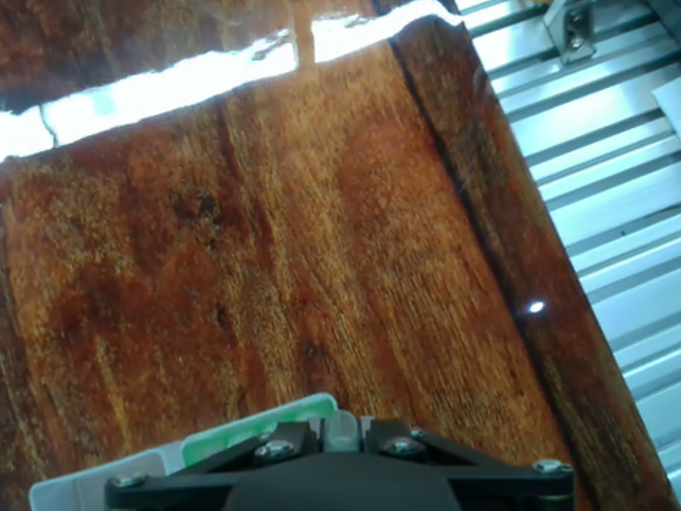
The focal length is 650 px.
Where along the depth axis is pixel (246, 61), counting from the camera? ~0.533 metres.
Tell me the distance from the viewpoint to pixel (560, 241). ~0.517 metres.
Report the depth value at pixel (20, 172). ~0.508 metres.
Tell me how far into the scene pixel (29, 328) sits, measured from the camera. ~0.488 metres.
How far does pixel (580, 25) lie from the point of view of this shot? ~0.534 metres.
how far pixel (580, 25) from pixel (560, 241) ~0.180 metres.
